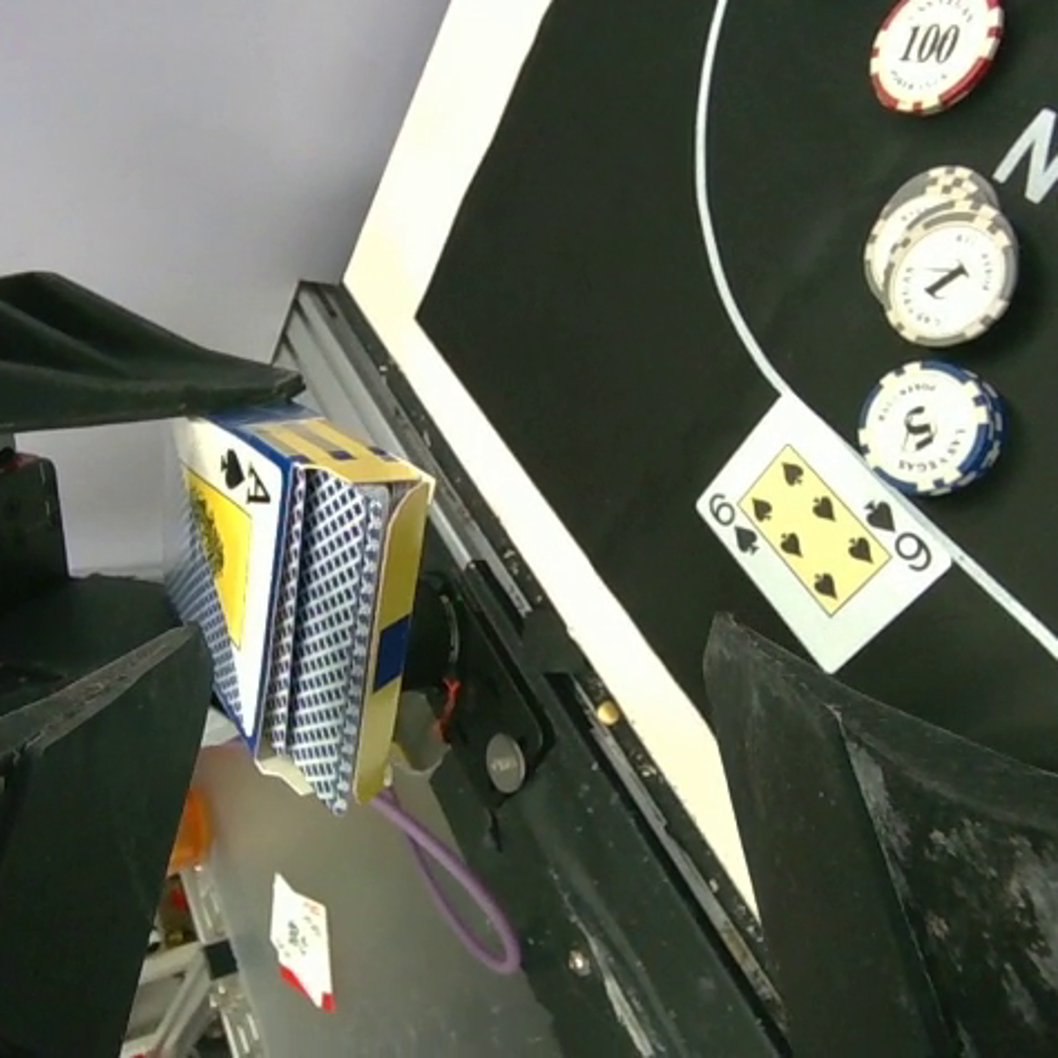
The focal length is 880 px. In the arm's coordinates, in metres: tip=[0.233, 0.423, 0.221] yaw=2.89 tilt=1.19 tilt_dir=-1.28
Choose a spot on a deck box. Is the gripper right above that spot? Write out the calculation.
Deck box: pixel (297, 601)
Where the gripper would land: (985, 602)
Offset right in the image ≈ -0.039 m
Offset up in the image ≈ 0.007 m
Image right, in the arm's axes = (cos(yaw), sin(yaw)) = (cos(2.89), sin(2.89)) = (-0.969, 0.249)
Image up, in the arm's axes = (-sin(yaw), cos(yaw)) = (-0.249, -0.969)
Move = offset right * image right + offset up * image up = -0.039 * (-0.969, 0.249) + 0.007 * (-0.249, -0.969) = (0.036, -0.016) m
Goal = tip + move = (0.233, 0.423) + (0.036, -0.016) = (0.269, 0.407) m
Length of the move = sqrt(0.036^2 + (-0.016)^2) = 0.039 m
Lined up (within 0.02 m)? 0.039 >= 0.02, so no
